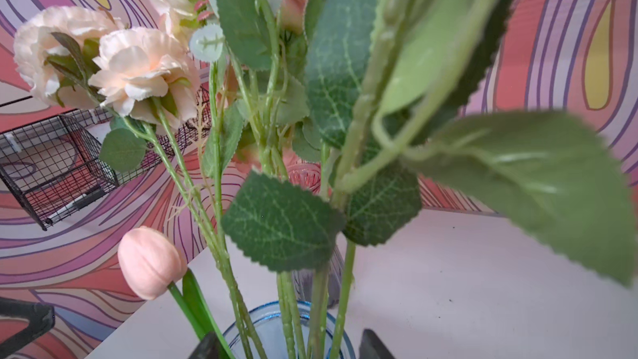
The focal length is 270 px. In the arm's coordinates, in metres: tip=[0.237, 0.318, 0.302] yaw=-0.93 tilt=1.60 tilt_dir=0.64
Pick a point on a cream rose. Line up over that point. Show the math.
Cream rose: at (146, 65)
Where the gripper would land: below the image
Error right in the image ≈ -0.070 m
Error up in the image ≈ 0.146 m
Image right, in the arm's axes = (cos(yaw), sin(yaw)) = (cos(-0.93), sin(-0.93)) = (0.598, -0.802)
Image up, in the arm's axes = (-sin(yaw), cos(yaw)) = (0.802, 0.598)
Move = error right × image right + error up × image up = -0.070 × (0.598, -0.802) + 0.146 × (0.802, 0.598) = (0.075, 0.143) m
New position = tip + move = (0.237, 0.318) + (0.075, 0.143) = (0.312, 0.461) m
Length of the move = √(0.075² + 0.143²) = 0.161 m
Lined up before the move (within 0.02 m)? 0.161 ≥ 0.02, so no
